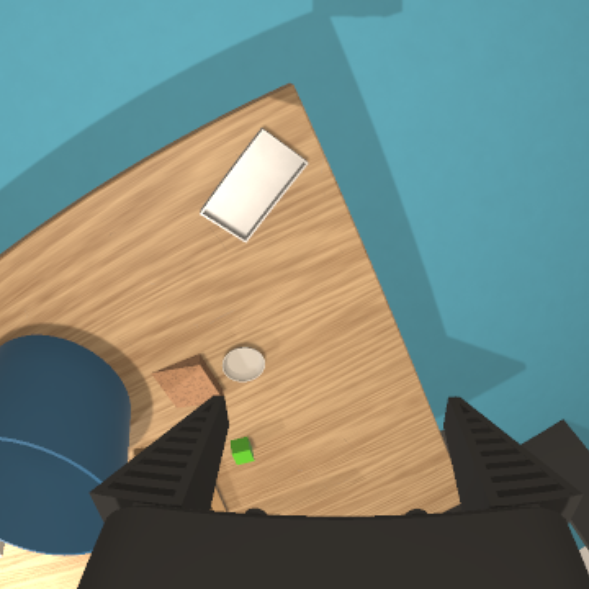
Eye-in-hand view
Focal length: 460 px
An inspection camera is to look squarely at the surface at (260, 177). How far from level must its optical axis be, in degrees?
Roughly 90°
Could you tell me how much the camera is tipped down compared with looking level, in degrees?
Roughly 58°
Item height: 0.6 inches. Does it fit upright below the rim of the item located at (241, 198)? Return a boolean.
False
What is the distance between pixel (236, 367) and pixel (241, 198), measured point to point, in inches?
Roughly 8.1 inches
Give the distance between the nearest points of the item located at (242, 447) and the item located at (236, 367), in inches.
Roughly 4.2 inches
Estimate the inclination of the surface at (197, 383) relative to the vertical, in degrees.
Roughly 72°
